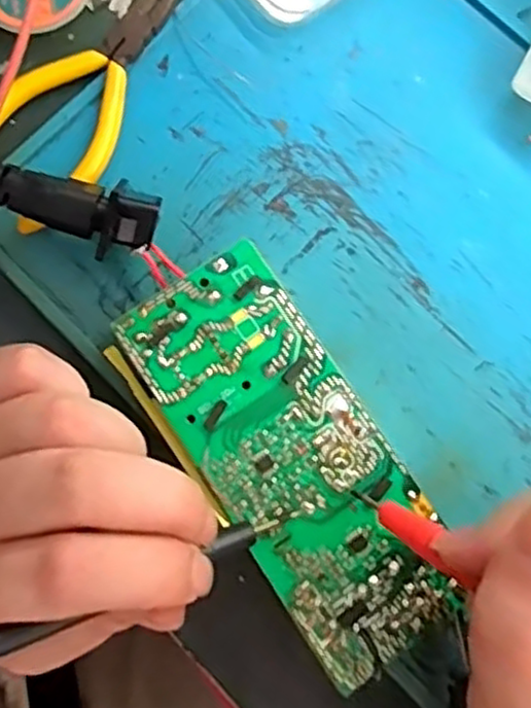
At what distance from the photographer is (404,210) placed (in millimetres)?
278

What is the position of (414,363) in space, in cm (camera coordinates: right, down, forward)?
(5.2, 0.1, 27.5)

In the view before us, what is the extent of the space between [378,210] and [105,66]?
0.389 feet

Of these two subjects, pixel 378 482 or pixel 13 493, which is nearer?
pixel 13 493

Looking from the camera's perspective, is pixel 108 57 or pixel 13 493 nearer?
pixel 13 493

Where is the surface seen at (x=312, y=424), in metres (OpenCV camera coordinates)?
(0.014, 0.021, 0.246)

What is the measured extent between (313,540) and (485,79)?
184mm

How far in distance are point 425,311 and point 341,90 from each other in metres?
0.09

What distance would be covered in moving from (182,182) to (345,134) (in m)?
0.07

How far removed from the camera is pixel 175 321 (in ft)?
0.79

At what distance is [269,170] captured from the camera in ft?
0.89

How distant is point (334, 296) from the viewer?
0.27 metres

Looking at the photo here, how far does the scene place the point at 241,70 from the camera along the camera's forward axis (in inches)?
10.71

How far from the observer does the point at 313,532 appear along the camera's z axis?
0.24 meters

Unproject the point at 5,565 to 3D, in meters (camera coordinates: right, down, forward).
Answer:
(-0.068, 0.053, 0.190)

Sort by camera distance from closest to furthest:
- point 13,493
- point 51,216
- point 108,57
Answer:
point 13,493 → point 51,216 → point 108,57

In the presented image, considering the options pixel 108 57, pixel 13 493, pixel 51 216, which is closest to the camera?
pixel 13 493

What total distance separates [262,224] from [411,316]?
0.210 ft

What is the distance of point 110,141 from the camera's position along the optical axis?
25.5cm

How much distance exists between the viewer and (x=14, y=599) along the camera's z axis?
7.40 inches

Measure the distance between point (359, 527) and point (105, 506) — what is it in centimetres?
9.1

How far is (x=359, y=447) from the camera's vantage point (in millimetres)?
248

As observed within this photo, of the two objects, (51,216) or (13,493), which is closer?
(13,493)
